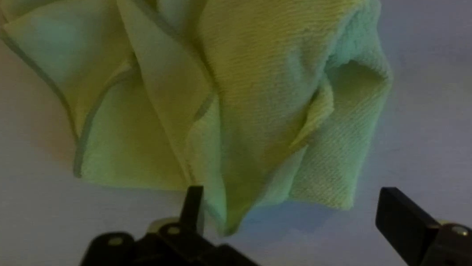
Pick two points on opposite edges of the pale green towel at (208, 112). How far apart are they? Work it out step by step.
True size ≈ 22.5 cm
Endpoints: (68, 112), (379, 112)
Size in the image = 379 - 68 = 311 px
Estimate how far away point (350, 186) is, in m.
0.205
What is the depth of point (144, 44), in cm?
20.7
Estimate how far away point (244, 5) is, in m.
0.181
